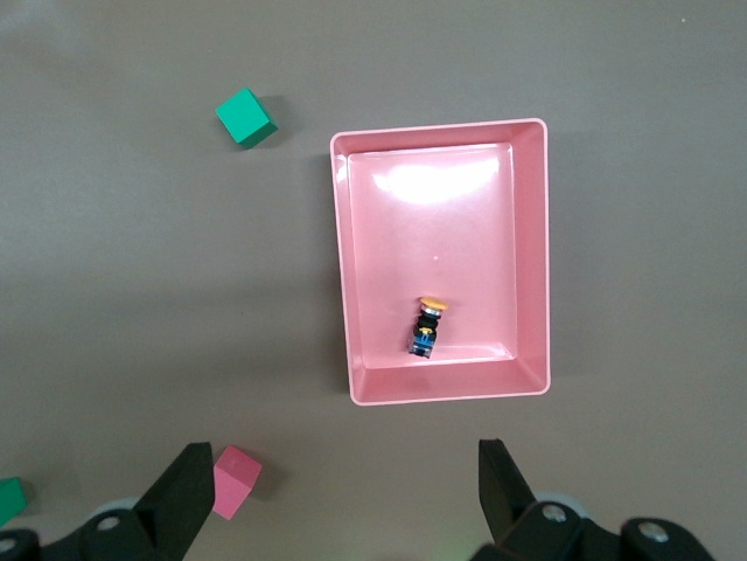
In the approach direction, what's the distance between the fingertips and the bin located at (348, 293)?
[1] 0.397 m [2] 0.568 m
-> 1
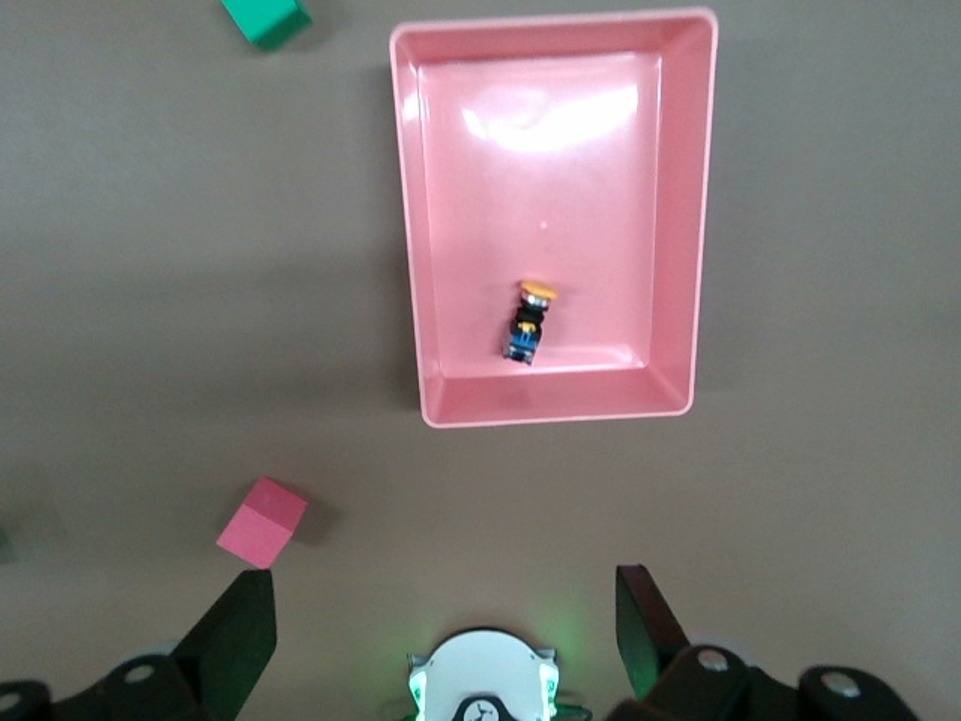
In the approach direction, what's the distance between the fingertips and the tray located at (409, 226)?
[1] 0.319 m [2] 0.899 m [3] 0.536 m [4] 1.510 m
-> 1
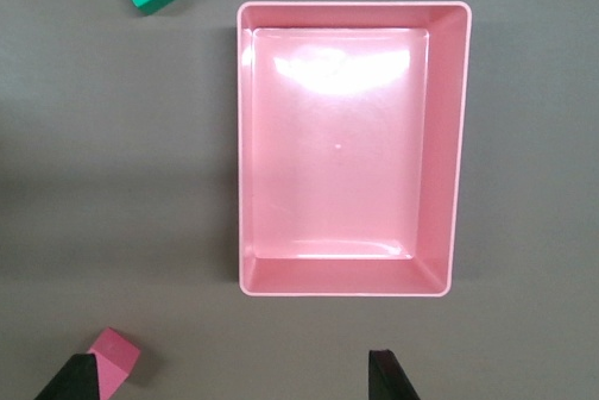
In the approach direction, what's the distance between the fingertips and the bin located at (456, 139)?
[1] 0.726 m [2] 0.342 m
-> 2
